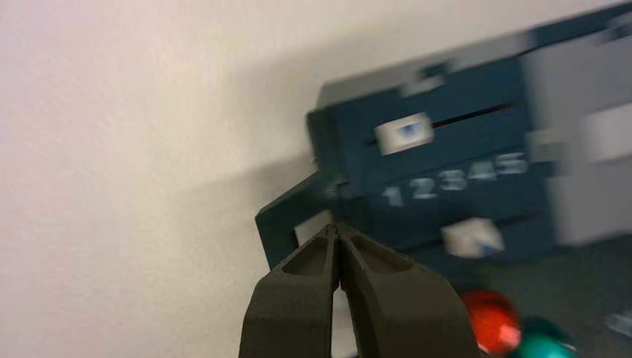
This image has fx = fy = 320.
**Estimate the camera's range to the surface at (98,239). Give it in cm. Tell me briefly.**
The depth of the surface at (98,239) is 26.0 centimeters.

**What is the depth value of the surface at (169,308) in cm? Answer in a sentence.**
The distance from the camera to the surface at (169,308) comes out to 26.4 centimeters.

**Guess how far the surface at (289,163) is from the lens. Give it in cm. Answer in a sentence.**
In camera coordinates, the surface at (289,163) has a depth of 26.0 centimeters.

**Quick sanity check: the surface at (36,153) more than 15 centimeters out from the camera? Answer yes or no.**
yes

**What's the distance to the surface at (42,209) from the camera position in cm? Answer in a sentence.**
In camera coordinates, the surface at (42,209) has a depth of 25.8 centimeters.

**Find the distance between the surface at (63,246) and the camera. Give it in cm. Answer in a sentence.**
Relative to the camera, the surface at (63,246) sits at a depth of 25.9 centimeters.

